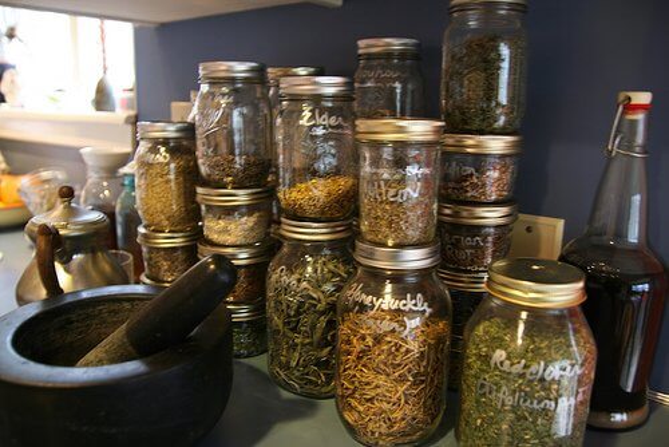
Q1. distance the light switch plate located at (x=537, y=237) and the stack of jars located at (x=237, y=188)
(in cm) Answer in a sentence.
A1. The direct distance between the light switch plate located at (x=537, y=237) and the stack of jars located at (x=237, y=188) works out to 31.5 centimetres.

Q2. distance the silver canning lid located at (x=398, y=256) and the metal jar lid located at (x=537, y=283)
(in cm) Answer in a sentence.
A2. The direct distance between the silver canning lid located at (x=398, y=256) and the metal jar lid located at (x=537, y=283) works out to 12.2 centimetres.

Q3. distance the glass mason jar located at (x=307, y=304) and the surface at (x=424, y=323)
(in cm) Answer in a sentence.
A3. The direct distance between the glass mason jar located at (x=307, y=304) and the surface at (x=424, y=323) works out to 12.7 centimetres.

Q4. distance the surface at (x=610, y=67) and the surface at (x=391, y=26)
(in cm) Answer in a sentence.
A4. The direct distance between the surface at (x=610, y=67) and the surface at (x=391, y=26) works out to 25.4 centimetres.

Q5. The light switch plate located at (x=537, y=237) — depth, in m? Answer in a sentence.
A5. The light switch plate located at (x=537, y=237) sits 0.871 metres from the camera.

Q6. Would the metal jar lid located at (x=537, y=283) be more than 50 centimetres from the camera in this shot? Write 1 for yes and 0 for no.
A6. 1

